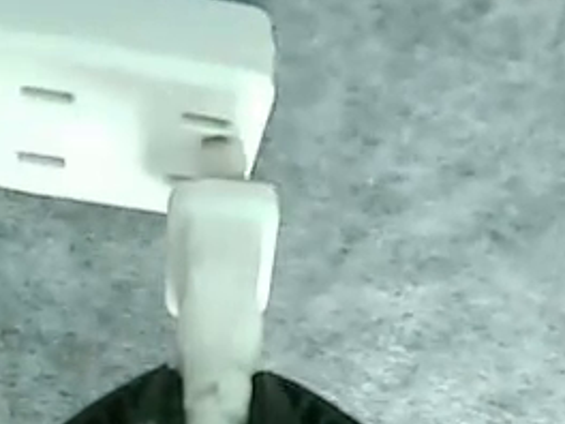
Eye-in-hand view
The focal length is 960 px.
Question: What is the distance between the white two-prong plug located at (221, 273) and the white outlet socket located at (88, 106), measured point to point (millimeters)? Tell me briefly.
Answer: That's roughly 31 mm.

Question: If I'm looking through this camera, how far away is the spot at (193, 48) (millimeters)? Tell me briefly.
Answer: Maybe 131 mm.

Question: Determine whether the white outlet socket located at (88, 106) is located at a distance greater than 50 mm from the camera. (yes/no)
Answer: Yes.

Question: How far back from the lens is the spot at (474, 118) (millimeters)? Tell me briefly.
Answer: That's 155 mm.

